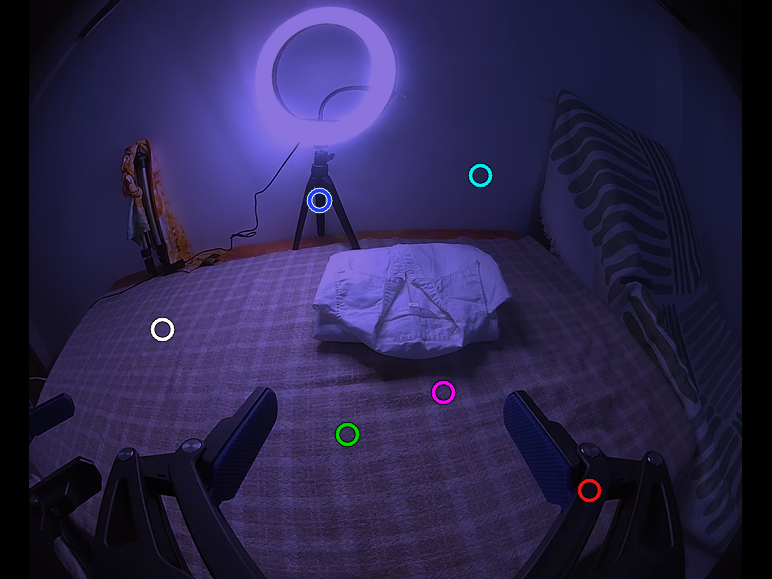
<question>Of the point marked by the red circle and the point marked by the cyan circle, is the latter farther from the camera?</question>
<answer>yes</answer>
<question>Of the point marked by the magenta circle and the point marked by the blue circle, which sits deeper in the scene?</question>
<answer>point marked by the blue circle</answer>
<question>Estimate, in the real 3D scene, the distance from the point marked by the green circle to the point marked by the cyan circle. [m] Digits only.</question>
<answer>0.610</answer>
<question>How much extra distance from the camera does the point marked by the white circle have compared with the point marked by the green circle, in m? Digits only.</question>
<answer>0.107</answer>
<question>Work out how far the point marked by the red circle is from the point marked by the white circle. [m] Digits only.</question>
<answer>0.537</answer>
